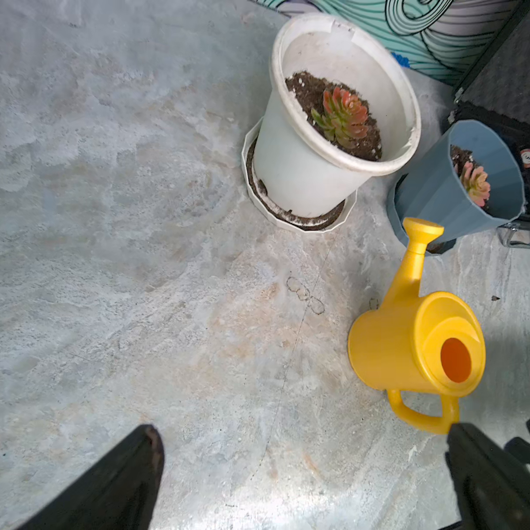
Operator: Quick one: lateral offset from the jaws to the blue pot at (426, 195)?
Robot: Right: 6.4in.
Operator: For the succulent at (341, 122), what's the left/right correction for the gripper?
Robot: Right: 1.5in.
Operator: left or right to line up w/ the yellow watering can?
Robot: Right.
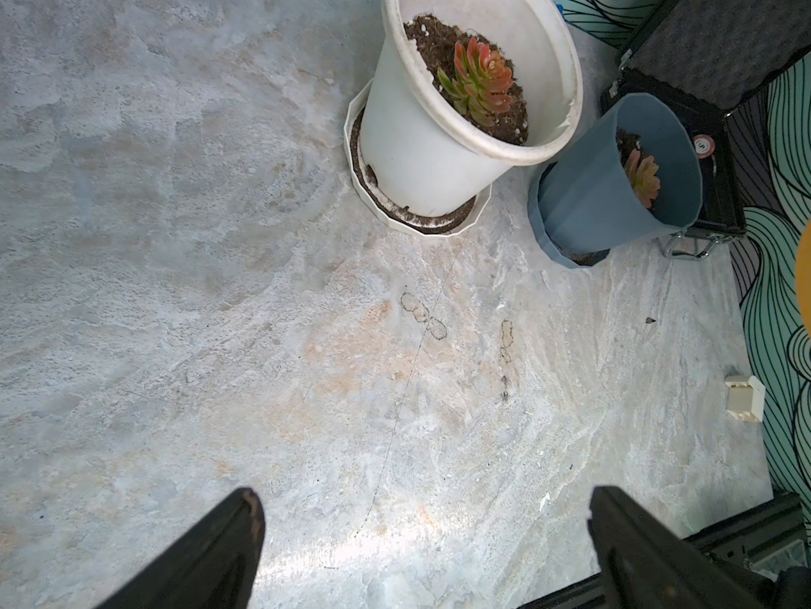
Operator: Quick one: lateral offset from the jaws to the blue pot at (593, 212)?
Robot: Right: 6.9in.
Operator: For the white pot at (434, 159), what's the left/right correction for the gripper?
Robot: Right: 0.2in.
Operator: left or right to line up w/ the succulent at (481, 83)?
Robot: Right.
